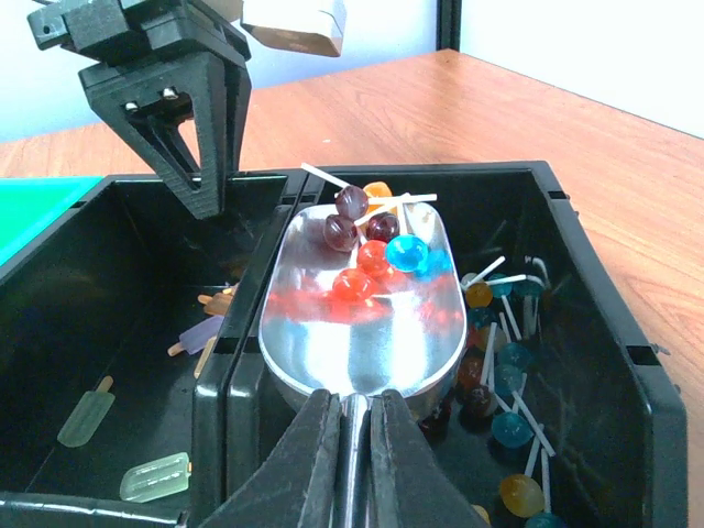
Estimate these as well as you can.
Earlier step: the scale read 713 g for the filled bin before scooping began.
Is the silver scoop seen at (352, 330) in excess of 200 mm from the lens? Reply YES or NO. NO
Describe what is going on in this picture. A gripper holds a metal scoop carrying several round, shiny lollipops over a black bin with more lollipops in it. A second black bin on the left holds items shaped like ice pops on sticks. The bins are on a wood-grain surface, and part of another black robotic device is visible at the upper left.
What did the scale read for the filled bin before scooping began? 713 g
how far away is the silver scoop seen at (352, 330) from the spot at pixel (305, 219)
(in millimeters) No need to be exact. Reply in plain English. The straight-line distance between the spot at pixel (305, 219) and the silver scoop seen at (352, 330) is 51 mm.
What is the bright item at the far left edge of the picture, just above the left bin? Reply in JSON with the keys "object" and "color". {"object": "flat surface or panel", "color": "green"}
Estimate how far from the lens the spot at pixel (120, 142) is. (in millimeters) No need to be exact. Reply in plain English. The spot at pixel (120, 142) is at a depth of 490 mm.
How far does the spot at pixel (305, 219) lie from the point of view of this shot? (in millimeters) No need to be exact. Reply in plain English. The depth at the spot at pixel (305, 219) is 170 mm.
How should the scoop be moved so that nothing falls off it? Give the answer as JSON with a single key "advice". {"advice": "Keep it level and move it slowly and smoothly, since the round pieces on it can roll and some sticks hang over the edge."}
